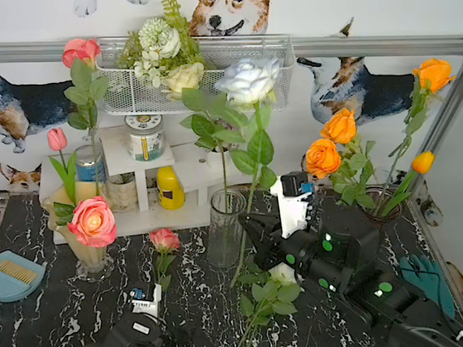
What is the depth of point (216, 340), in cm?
95.4
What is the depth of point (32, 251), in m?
1.118
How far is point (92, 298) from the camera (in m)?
1.025
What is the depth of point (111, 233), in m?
0.702
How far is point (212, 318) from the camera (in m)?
0.989
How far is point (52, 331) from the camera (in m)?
0.977
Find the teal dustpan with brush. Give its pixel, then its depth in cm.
(10, 275), 105.1 cm
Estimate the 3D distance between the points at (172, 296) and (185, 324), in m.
0.078
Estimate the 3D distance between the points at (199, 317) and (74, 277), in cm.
31.9
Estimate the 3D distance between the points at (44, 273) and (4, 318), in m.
0.138
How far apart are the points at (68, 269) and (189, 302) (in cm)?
30.9
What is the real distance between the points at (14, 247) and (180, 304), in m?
0.456
